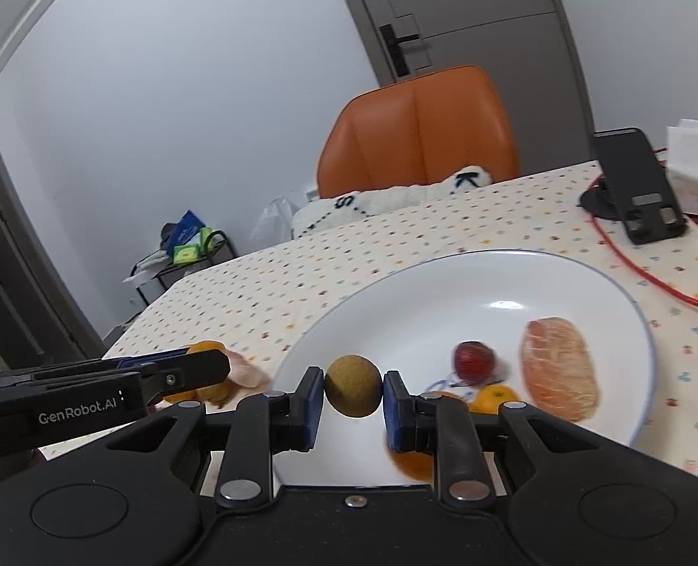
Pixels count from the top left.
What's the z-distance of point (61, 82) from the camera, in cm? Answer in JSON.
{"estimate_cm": 165.8}
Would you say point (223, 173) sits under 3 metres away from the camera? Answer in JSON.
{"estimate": true}
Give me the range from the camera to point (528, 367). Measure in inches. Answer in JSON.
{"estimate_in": 7.0}
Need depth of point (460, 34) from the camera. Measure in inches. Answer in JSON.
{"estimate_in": 52.4}
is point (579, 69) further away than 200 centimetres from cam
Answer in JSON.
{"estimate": false}
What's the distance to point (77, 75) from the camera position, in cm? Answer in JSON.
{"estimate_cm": 163.0}
